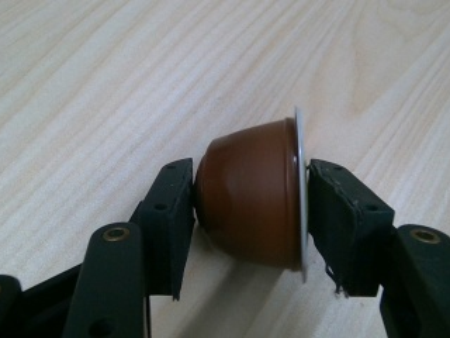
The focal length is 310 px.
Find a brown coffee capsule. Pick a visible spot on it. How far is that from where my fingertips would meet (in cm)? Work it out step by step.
Where the fingertips would meet: pixel (251, 189), depth ≈ 11.4 cm
Brown coffee capsule: pixel (246, 204), depth ≈ 8.4 cm
Forward = object depth - fingertip depth = 8.4 - 11.4 = -3.0 cm
Right of the fingertips ≈ -0.4 cm
Down from the fingertips ≈ 0.2 cm
Straight-line distance = √(forward² + right² + down²) = √((-3.0)² + (-0.4)² + 0.2²) = 3.0 cm
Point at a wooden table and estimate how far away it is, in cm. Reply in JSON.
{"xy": [54, 85], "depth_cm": 13.6}
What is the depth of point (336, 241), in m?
0.079
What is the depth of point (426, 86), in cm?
15.0
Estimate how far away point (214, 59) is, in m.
0.147
